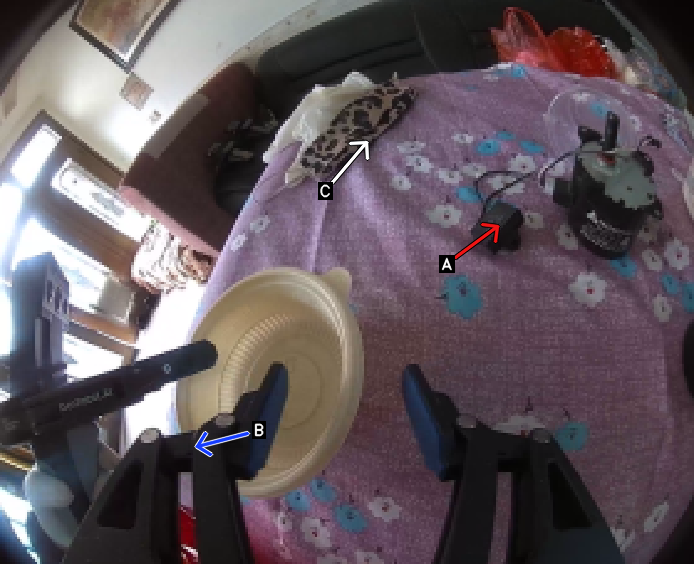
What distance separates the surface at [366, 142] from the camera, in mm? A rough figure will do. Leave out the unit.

247

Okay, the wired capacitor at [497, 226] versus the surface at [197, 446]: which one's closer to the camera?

surface at [197, 446]

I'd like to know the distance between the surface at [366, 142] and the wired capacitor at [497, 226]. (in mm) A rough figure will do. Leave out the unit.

176

